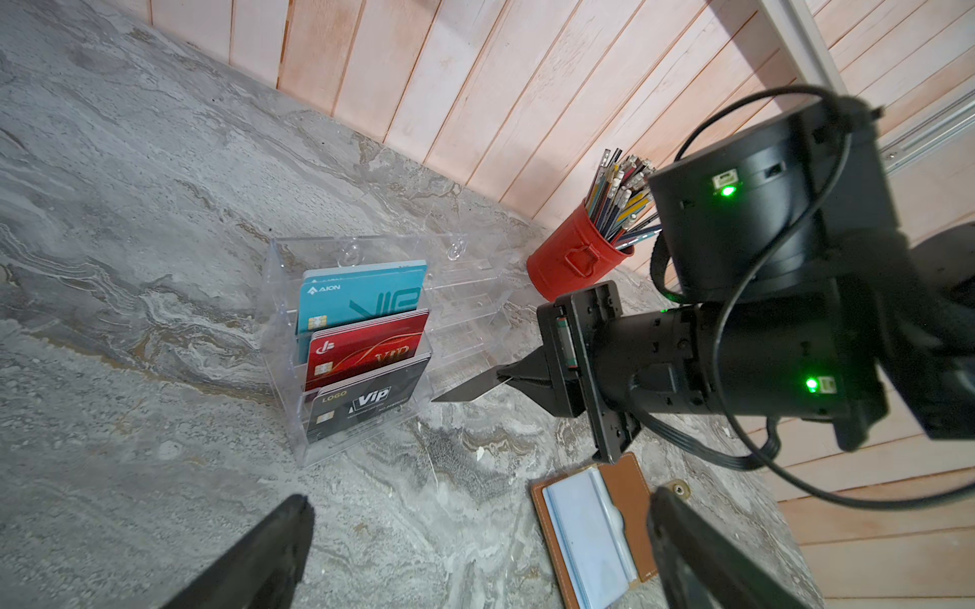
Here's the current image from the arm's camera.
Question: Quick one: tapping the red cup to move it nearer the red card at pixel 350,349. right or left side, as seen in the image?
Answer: Right

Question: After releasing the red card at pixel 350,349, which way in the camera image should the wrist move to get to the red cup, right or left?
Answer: Right

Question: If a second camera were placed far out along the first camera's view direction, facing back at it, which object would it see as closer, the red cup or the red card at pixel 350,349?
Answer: The red cup

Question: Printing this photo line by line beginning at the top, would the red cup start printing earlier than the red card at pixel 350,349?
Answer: Yes

